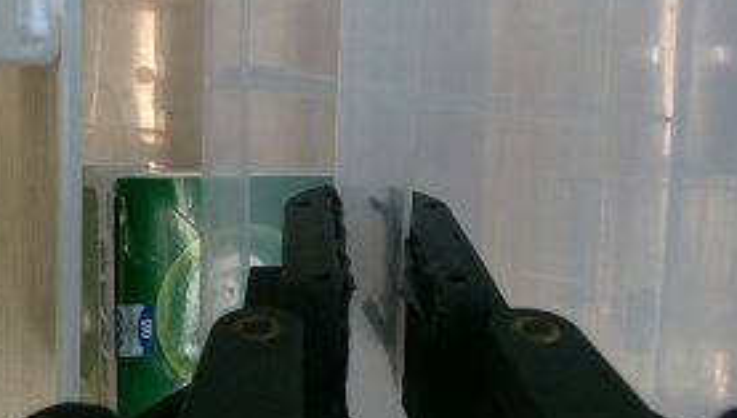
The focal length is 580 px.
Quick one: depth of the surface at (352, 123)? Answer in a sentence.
The surface at (352, 123) sits about 11.7 centimetres away.
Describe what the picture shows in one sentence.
A black two-fingered gripper reaches over a clear plastic container, with a green box visible on the left.
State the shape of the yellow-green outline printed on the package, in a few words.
A rounded ring
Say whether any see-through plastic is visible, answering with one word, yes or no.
Yes
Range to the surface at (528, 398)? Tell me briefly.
6.5 centimetres.
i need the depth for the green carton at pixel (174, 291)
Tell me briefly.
Roughly 16.5 centimetres from the viewpoint.
